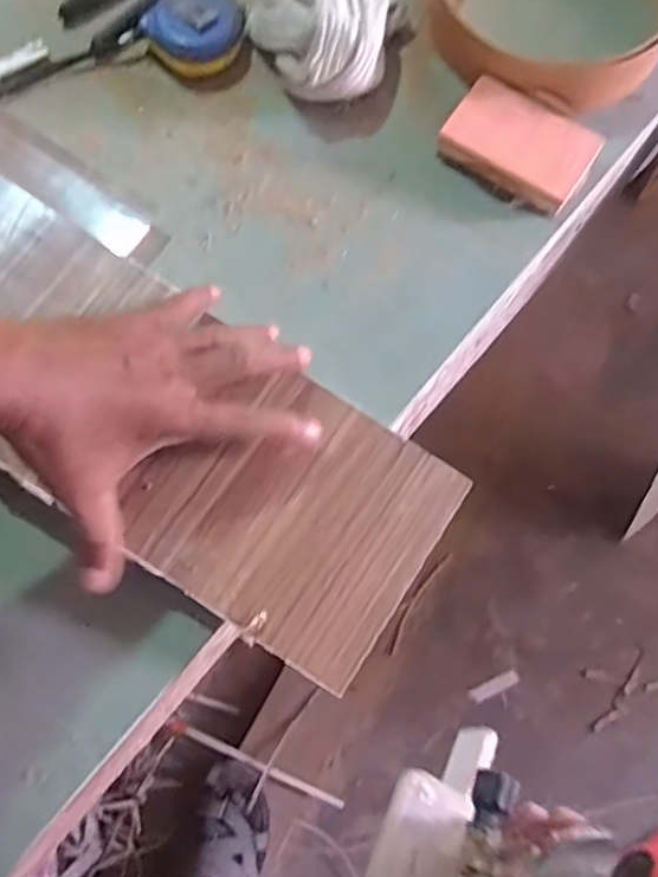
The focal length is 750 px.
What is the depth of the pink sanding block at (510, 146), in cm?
52.7
